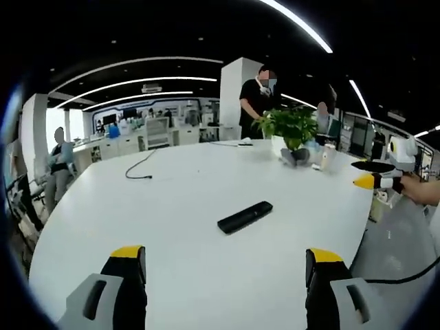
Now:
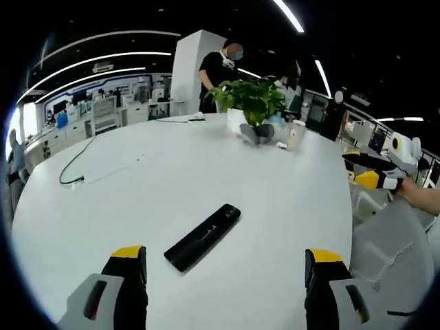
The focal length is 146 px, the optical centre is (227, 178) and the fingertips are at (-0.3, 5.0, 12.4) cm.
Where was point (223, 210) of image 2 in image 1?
[261, 204]
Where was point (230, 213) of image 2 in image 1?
[265, 207]
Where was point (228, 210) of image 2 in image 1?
[265, 205]
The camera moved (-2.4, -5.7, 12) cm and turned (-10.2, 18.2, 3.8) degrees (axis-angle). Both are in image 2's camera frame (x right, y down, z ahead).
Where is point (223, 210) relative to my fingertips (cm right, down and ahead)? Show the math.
Match in image 1: (261, 204)
Lens distortion: small
With the camera's turn undone = (261, 204) rotated by (10.2, -18.2, -3.8) degrees = (214, 177)
Disparity in y = 177 − 210 = -33 px
Pixels from centre = 177 − 178 = -1 px
Depth = (focal length × move down − pixels from centre × move ahead) ÷ disparity = (146 × (-5.7) − (-1) × 12) ÷ (-33) = (-832.2 − (-12)) ÷ (-33) = -820.2 ÷ (-33) = 24.9 cm
Right of the camera ≈ -0.8 cm
Down from the camera ≈ 5.6 cm
From the fingertips = (right, down, depth) − fingertips = (-0.8, 5.6, 24.9) − (-0.3, 5.0, 12.4) = (-0.5, 0.6, 12.5) cm
Between the fingers? no
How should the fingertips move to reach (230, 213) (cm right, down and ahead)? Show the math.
Match in image 1: (265, 207)
Lens distortion: small
With the camera's turn undone = (265, 207) rotated by (10.2, -18.2, -3.8) degrees = (218, 179)
Disparity in y = 179 − 213 = -34 px
Pixels from centre = 179 − 178 = 1 px
Depth = (focal length × move down − pixels from centre × move ahead) ÷ disparity = (146 × (-5.7) − 1 × 12) ÷ (-34) = (-832.2 − 12) ÷ (-34) = -844.2 ÷ (-34) = 24.8 cm
Right of the camera ≈ 0.5 cm
Down from the camera ≈ 6.1 cm
From the fingertips = (right, down, depth) − fingertips = (0.5, 6.1, 24.8) − (-0.3, 5.0, 12.4) = (0.8, 1.1, 12.4) cm
Between the fingers? no
